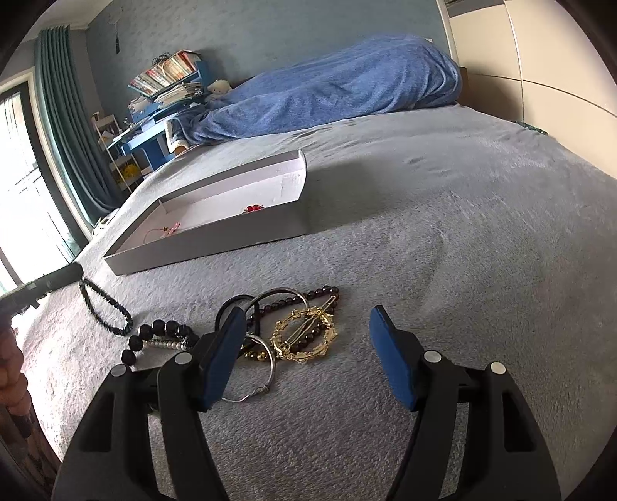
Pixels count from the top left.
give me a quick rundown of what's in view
It's a bedroom, looking across a bed with a grey cover. Bracelets and other jewellery lie on it near a shallow open box with a few small red items inside. Behind are a bunched-up blue blanket, a blue desk with books on it and a green curtain by a window.

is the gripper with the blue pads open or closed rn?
It's open, with a clear gap between the two blue pads.

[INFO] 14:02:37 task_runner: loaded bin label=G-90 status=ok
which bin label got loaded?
G-90

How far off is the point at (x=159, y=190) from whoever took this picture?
62.4 cm

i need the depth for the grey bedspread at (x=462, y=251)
15.8 cm

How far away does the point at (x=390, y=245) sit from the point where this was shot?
18.7 cm

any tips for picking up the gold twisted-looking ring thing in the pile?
Grip it lightly by its rim and lift slowly, since it looks delicate and is lying against other pieces that could snag.

